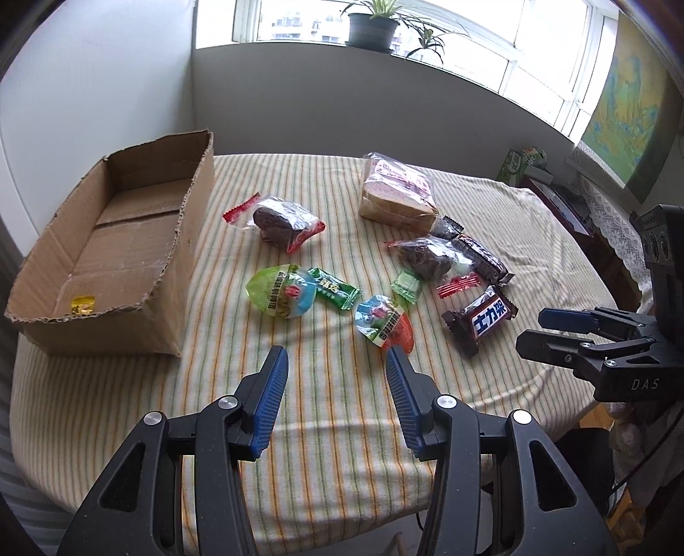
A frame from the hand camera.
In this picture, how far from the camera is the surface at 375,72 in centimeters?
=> 55.2cm
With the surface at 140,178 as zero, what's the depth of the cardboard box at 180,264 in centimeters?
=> -10.6cm
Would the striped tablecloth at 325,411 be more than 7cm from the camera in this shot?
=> yes
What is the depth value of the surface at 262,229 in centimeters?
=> 21.5cm
